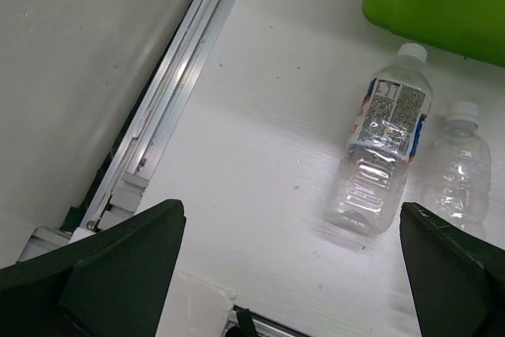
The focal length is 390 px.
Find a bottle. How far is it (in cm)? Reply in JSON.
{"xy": [364, 199], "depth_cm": 34.7}
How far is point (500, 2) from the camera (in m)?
0.343
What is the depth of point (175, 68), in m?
0.467
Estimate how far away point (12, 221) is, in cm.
38.5
